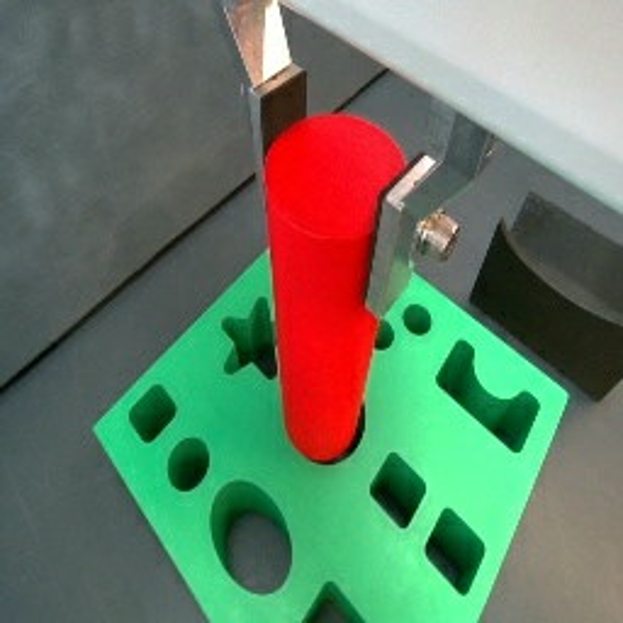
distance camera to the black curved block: 0.36 metres
